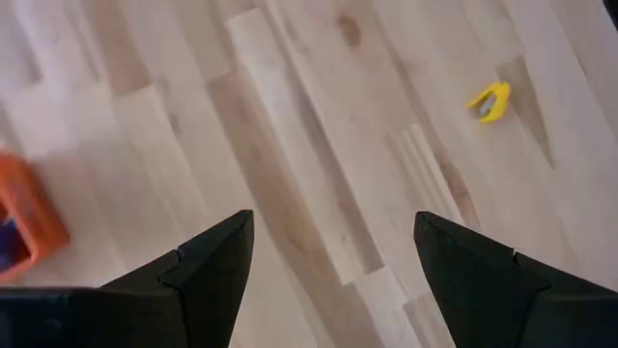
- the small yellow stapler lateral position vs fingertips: right: 16.1 centimeters
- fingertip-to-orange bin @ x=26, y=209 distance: 27.2 centimeters
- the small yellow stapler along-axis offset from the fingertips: 20.9 centimeters
